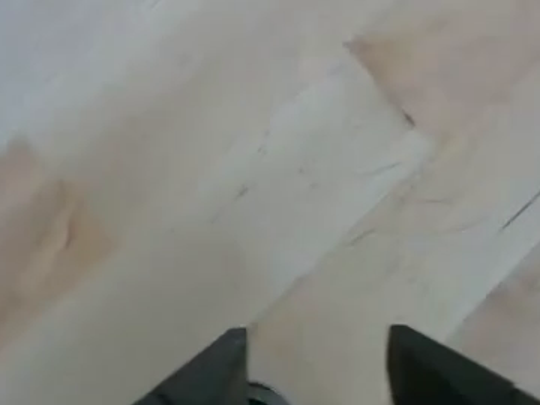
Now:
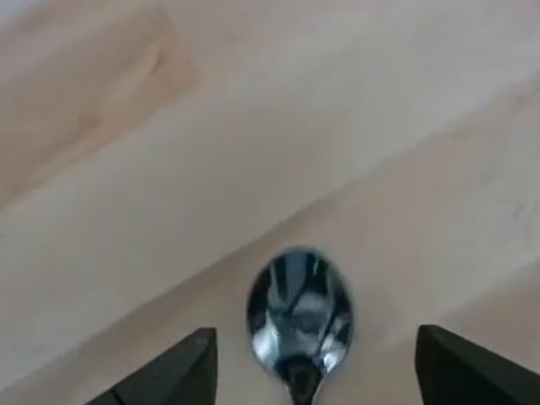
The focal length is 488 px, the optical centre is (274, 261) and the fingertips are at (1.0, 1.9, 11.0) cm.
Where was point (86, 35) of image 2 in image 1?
out of view
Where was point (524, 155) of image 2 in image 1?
[415, 245]
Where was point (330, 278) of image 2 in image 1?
out of view
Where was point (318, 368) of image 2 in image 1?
out of view
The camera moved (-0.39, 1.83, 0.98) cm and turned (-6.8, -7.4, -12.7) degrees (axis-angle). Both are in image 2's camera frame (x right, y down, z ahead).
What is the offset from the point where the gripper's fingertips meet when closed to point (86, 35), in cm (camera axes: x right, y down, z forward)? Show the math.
Match in image 1: out of view, so can't triangulate
Depth ≈ 12.8 cm
Right of the camera = (x − centre x) × depth ÷ focal length = (86 − 274) × 12.8 ÷ 488 = -4.9 cm
Down from the camera = (y − centre y) × depth ÷ focal length = (35 − 261) × 12.8 ÷ 488 = -5.9 cm
Offset = (right, down, depth) − fingertips = (-4.9, -5.9, 12.8) − (1.0, 1.9, 11.0) = (-5.9, -7.8, 1.8) cm
Is that point where the fingertips would close? no
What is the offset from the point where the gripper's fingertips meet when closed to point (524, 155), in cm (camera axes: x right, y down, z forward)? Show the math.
Match in image 1: (415, 245)
Lens distortion: small
With the camera's turn undone = (415, 245) rotated by (6.8, 7.4, 12.7) degrees = (494, 225)
Parallax in y = 225 − 155 = 70 px
Pixels from centre = 225 − 261 = -36 px
Depth = (focal length × move down − pixels from centre × move ahead) ÷ parallax = (488 × 1.83 − (-36) × 0.98) ÷ 70 = (893.04 − (-35.28)) ÷ 70 = 928.32 ÷ 70 = 13.3 cm
Right of the camera = (x − centre x) × depth ÷ focal length = (524 − 274) × 13.3 ÷ 488 = 6.8 cm
Down from the camera = (y − centre y) × depth ÷ focal length = (155 − 261) × 13.3 ÷ 488 = -2.9 cm
Offset = (right, down, depth) − fingertips = (6.8, -2.9, 13.3) − (1.0, 1.9, 11.0) = (5.8, -4.8, 2.3) cm
Is that point where the fingertips would close? no
